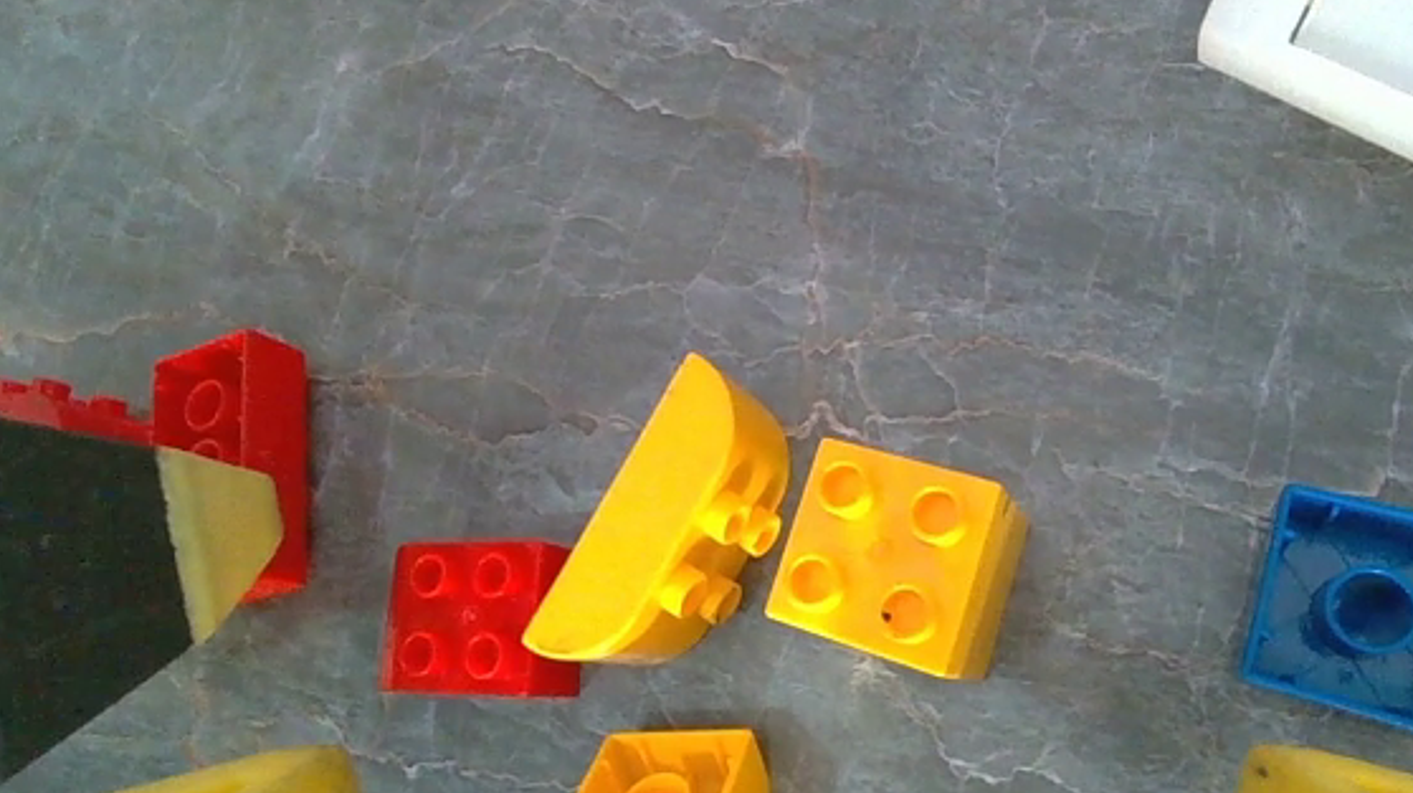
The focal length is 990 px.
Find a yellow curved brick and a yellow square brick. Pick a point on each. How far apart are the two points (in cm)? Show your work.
Yellow curved brick: at (669, 510), depth: about 18.2 cm
Yellow square brick: at (897, 558), depth: about 15.8 cm
Difference in the image plane: about 4.0 cm
Depth difference = 18.2 - 15.8 = 2.4 cm
Total distance = sqrt(difference in the image plane^2 + depth difference^2) = sqrt(4.0^2 + 2.4^2) = 4.7 cm
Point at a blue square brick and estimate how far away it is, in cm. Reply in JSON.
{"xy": [1378, 611], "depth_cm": 15.1}
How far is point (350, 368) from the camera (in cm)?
26.1
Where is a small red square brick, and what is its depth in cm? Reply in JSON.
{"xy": [482, 616], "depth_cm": 20.4}
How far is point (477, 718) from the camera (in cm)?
22.0
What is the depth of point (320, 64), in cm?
29.7
